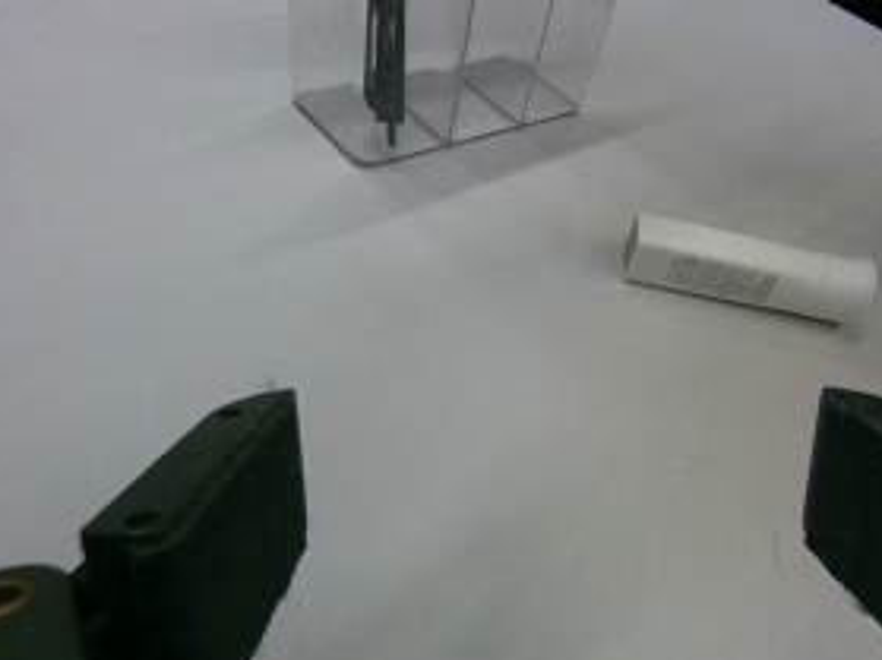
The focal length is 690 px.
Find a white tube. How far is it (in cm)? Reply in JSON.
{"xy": [719, 263], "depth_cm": 24.7}
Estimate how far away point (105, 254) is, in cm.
21.4
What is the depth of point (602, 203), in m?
0.29
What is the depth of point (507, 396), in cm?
21.1
